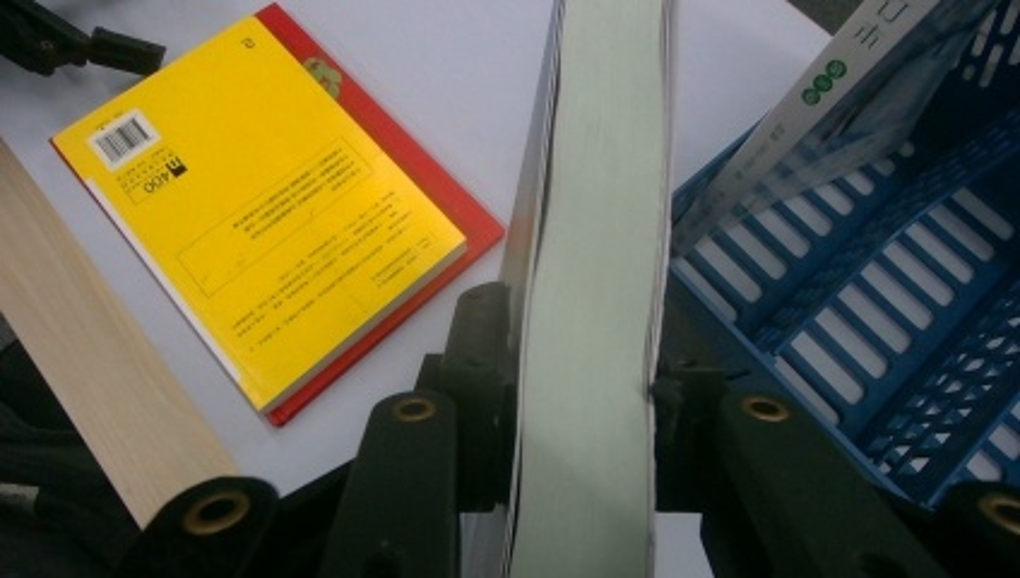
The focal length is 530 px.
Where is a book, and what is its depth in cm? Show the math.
Position in the image: (299, 222)
Edges: (163, 285), (375, 104)
Size in the image = √((375 - 163)² + (285 - 104)²) = 279 px
True size ≈ 17.0 cm
Depth = focal length · true size / size in the image = 530 · 17.0 / 279 = 32.3 cm
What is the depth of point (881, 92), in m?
0.285
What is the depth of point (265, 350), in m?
0.280
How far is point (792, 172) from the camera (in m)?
0.311
